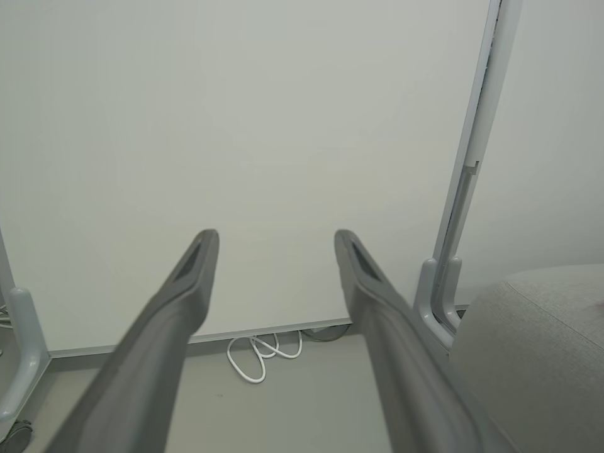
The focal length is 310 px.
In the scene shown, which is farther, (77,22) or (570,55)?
(570,55)

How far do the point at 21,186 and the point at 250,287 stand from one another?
0.488 meters

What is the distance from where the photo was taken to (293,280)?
2.441 feet

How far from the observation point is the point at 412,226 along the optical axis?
77.9 cm

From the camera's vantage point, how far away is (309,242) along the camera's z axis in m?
0.716

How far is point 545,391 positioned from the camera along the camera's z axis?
44.6 centimetres

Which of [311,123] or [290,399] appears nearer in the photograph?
[311,123]

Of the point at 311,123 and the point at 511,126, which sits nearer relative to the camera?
the point at 311,123

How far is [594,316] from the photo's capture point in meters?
0.446

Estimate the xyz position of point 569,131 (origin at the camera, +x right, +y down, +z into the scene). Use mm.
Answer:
(687, -243, 788)

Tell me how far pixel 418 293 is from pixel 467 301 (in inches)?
7.37

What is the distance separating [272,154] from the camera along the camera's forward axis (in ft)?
2.017

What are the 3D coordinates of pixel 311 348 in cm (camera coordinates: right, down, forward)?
(2.6, 32.6, 82.8)

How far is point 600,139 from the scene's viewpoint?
82.4cm

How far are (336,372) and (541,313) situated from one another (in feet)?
1.498

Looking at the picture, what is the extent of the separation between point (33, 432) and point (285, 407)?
497 mm

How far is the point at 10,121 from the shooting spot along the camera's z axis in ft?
1.546

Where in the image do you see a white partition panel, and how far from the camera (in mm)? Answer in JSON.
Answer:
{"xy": [199, 126], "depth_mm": 557}
